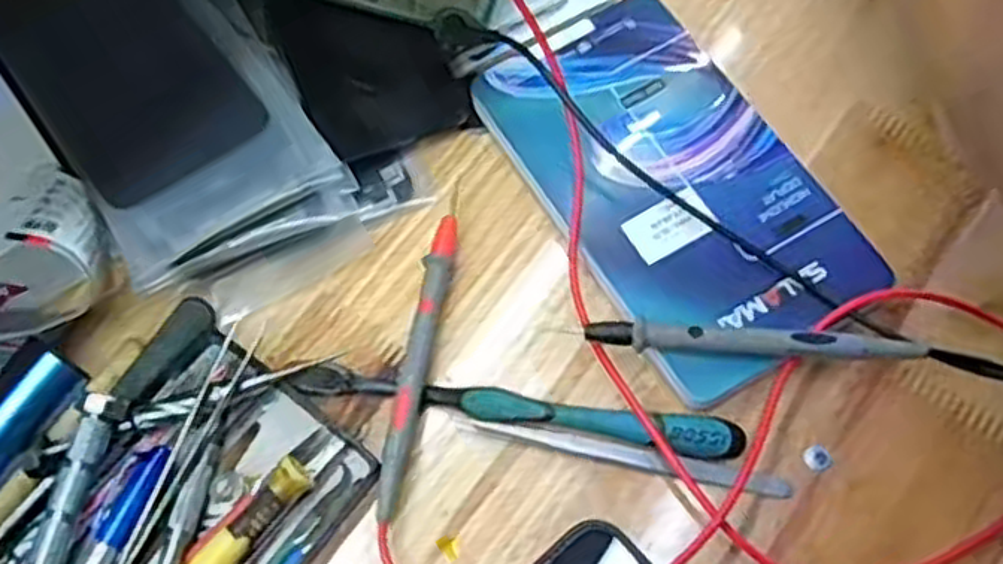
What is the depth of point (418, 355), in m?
0.382
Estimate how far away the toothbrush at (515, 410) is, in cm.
37.5
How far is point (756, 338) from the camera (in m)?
0.358
